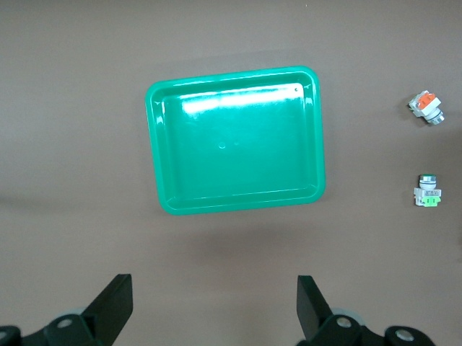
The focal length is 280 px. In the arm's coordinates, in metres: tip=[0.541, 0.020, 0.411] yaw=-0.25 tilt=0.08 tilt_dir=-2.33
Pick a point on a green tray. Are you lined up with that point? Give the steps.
Green tray: pixel (236, 137)
Going straight down, the gripper lands at: (236, 173)
Gap right in the picture ≈ 0.001 m
Gap up in the picture ≈ 0.074 m
Picture right, in the arm's axes = (cos(yaw), sin(yaw)) = (cos(-0.25), sin(-0.25)) = (0.969, -0.247)
Picture up, in the arm's axes = (-sin(yaw), cos(yaw)) = (0.247, 0.969)
Move = gap right × picture right + gap up × picture up = 0.001 × (0.969, -0.247) + 0.074 × (0.247, 0.969) = (0.019, 0.071) m
Goal = tip + move = (0.541, 0.020) + (0.019, 0.071) = (0.560, 0.091) m
Length of the move = √(0.019² + 0.071²) = 0.073 m
Lined up (within 0.02 m)? 0.073 ≥ 0.02, so no
